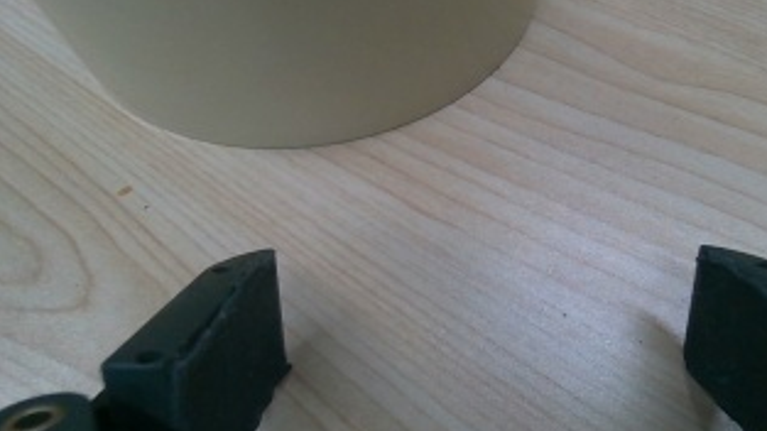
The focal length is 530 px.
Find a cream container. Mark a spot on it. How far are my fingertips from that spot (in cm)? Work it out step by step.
Where the fingertips would meet: pixel (479, 270), depth: about 11.2 cm
Cream container: pixel (275, 30), depth: about 9.8 cm
Forward = object depth - fingertip depth = 9.8 - 11.2 = -1.4 cm
Right of the fingertips: about -3.9 cm
Down from the fingertips: about -4.5 cm
Total distance = sqrt(forward^2 + right^2 + down^2) = sqrt((-1.4)^2 + (-3.9)^2 + (-4.5)^2) = 6.1 cm
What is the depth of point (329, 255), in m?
0.114
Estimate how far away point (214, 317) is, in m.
0.064
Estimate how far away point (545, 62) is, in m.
0.141
